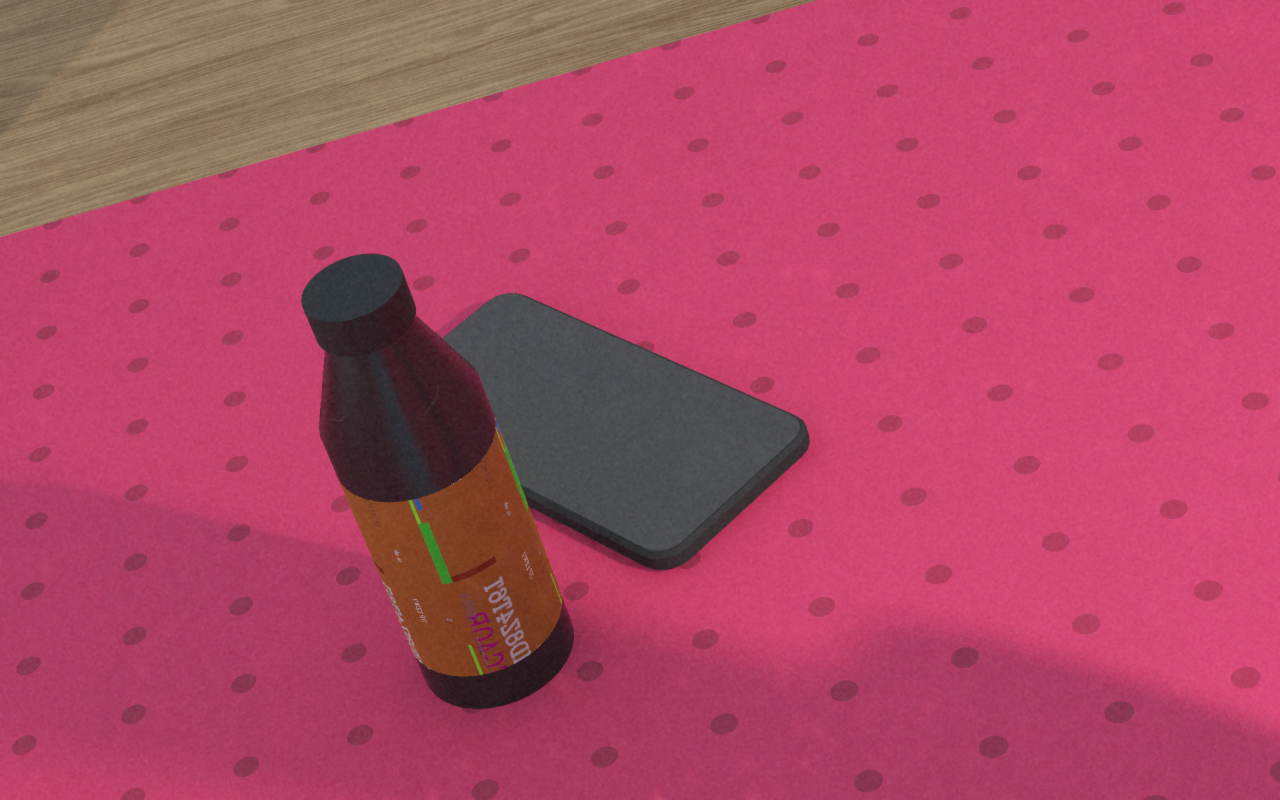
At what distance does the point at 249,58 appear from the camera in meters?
2.534

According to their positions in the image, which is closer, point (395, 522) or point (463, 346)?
point (395, 522)

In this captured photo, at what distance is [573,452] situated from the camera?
94.3 cm

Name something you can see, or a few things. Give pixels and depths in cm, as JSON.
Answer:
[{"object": "bottle", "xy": [433, 491], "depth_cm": 81.6}]

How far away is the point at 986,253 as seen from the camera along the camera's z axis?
98.1cm

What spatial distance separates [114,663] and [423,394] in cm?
19.2

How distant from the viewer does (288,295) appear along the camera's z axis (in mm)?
1066

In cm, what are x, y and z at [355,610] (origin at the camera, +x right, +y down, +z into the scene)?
(-9.3, 6.9, 92.3)

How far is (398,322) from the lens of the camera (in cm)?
79.4

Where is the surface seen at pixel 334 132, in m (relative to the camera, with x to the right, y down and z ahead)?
(-0.260, -0.228, 2.406)

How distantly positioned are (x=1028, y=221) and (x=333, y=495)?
26.0 cm

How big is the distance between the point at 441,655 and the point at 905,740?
145mm

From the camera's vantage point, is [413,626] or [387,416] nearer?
[387,416]

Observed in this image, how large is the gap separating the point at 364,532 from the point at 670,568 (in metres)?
0.110

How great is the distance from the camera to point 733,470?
91.6cm

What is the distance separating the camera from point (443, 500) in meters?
0.819

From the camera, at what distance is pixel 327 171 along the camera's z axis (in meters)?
1.123

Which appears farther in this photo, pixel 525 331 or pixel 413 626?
pixel 525 331
